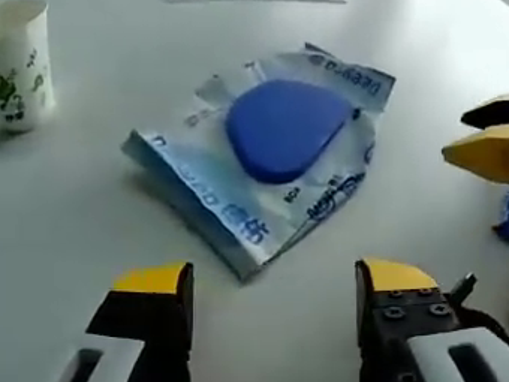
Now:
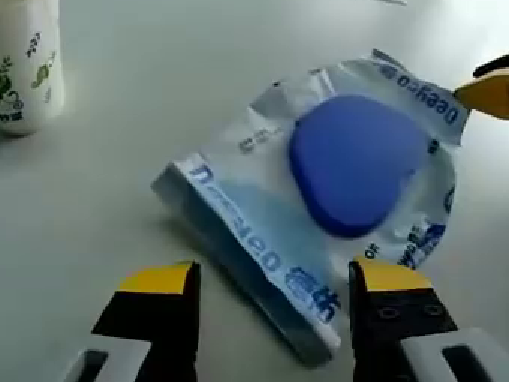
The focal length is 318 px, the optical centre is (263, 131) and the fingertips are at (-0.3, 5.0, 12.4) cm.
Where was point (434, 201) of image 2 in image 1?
[355, 155]
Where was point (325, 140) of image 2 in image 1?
[257, 114]
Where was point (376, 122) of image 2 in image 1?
[302, 98]
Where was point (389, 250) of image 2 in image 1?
[311, 191]
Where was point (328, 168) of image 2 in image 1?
[257, 133]
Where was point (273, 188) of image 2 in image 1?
[213, 150]
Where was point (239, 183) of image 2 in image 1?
[186, 146]
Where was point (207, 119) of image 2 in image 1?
[164, 107]
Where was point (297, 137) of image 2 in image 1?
[233, 113]
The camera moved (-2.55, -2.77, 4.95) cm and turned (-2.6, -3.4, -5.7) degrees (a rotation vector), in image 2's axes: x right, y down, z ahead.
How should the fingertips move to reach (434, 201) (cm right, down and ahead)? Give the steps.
Match in image 1: (355, 155)
Lens distortion: too large to triangulate
Depth: about 17.1 cm
Right of the camera: about 10.5 cm
Down from the camera: about 4.3 cm
From the fingertips = (right, down, depth) - fingertips = (10.5, 4.3, 17.1) - (-0.3, 5.0, 12.4) = (10.8, -0.7, 4.7) cm
Between the fingers? no
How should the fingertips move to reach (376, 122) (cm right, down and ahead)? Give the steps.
Match in image 1: (302, 98)
Lens distortion: too large to triangulate
Depth: about 19.7 cm
Right of the camera: about 7.3 cm
Down from the camera: about -0.6 cm
From the fingertips = (right, down, depth) - fingertips = (7.3, -0.6, 19.7) - (-0.3, 5.0, 12.4) = (7.6, -5.6, 7.3) cm
Between the fingers? no
